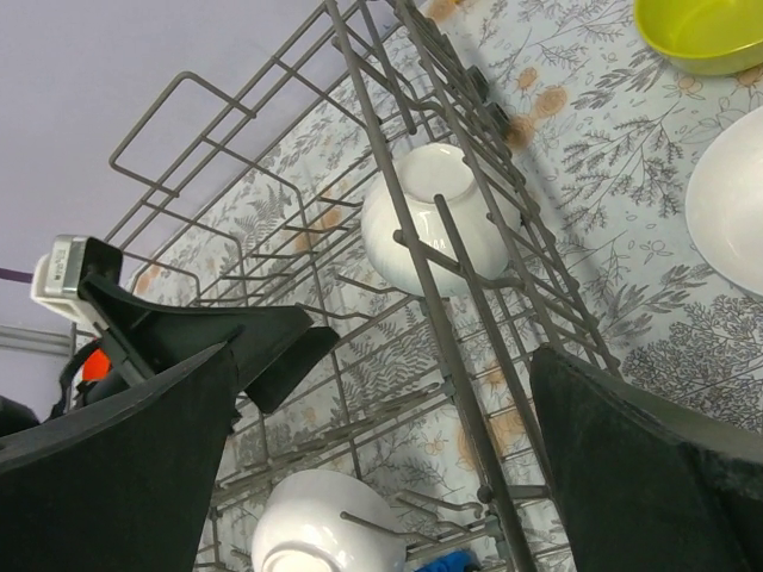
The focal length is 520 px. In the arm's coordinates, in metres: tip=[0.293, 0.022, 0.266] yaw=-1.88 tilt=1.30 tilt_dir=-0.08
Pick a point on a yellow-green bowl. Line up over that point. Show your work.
Yellow-green bowl: at (719, 36)
Spot straight below the gripper: (632, 423)
Offset right in the image ≈ 0.102 m
Offset up in the image ≈ 0.257 m
Image right, in the arm's axes = (cos(yaw), sin(yaw)) = (cos(-1.88), sin(-1.88)) = (-0.304, -0.953)
Image up, in the arm's axes = (-sin(yaw), cos(yaw)) = (0.953, -0.304)
Move = offset right · image right + offset up · image up = 0.102 · (-0.304, -0.953) + 0.257 · (0.953, -0.304) = (0.214, -0.175) m
Goal = tip + move = (0.293, 0.022) + (0.214, -0.175) = (0.507, -0.153) m
Distance to move = √(0.214² + (-0.175)²) = 0.276 m
Lined up already (within 0.02 m)? 0.276 ≥ 0.02, so no
